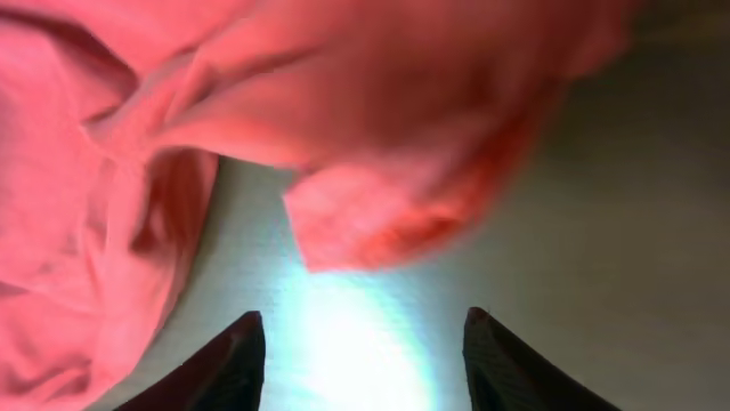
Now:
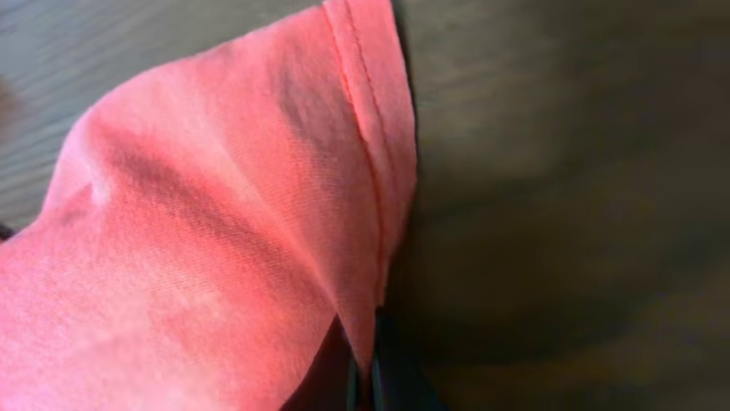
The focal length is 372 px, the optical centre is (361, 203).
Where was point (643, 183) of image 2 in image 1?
out of view
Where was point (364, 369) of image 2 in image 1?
on the gripper
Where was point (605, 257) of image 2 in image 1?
out of view
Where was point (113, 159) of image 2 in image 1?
out of view
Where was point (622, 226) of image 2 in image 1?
out of view
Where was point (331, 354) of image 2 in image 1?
on the gripper
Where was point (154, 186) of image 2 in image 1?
out of view
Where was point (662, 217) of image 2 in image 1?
out of view
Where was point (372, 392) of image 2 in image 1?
on the gripper
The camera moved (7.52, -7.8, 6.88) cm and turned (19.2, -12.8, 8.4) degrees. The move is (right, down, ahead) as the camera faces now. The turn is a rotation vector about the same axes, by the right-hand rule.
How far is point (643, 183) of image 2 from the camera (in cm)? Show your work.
Match in image 1: out of view, so can't triangulate
Depth by eye ≈ 8.2 cm
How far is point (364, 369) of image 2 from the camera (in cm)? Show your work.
Match in image 1: it moves with the camera, so can't triangulate
Depth by eye ≈ 6.6 cm
